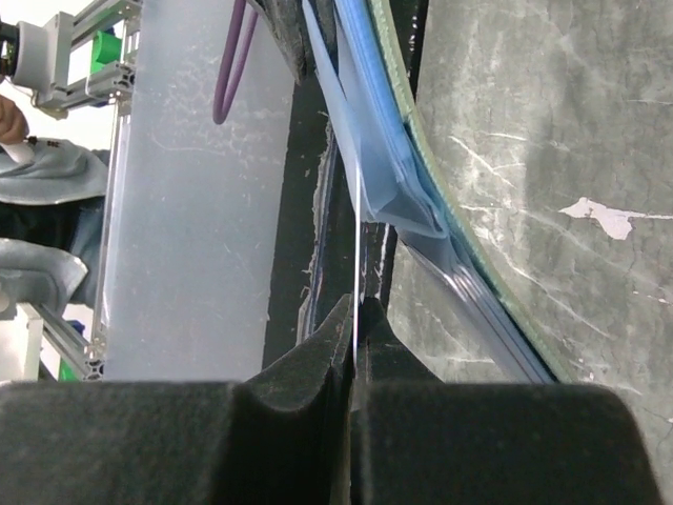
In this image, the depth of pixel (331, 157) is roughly 34 centimetres.
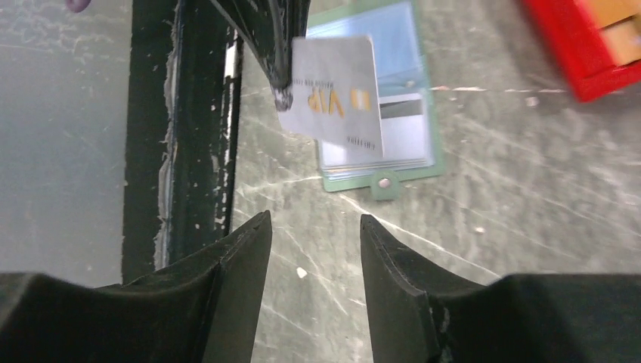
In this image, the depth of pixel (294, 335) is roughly 31 centimetres.
